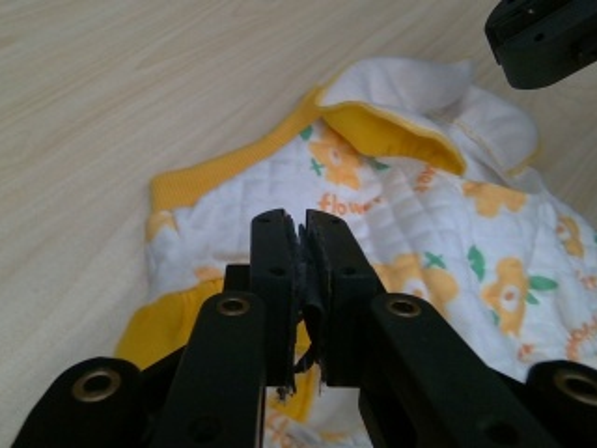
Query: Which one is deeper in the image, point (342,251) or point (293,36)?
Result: I think point (293,36).
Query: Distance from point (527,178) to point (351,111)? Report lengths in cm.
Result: roughly 10.2 centimeters
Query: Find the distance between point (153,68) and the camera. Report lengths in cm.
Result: Approximately 21.2 centimeters.
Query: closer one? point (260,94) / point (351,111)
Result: It looks like point (351,111) is nearer.
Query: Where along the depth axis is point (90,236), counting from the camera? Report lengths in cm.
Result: I'd estimate 16.3 centimeters.
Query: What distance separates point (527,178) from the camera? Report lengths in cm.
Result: It's about 21.3 centimeters away.
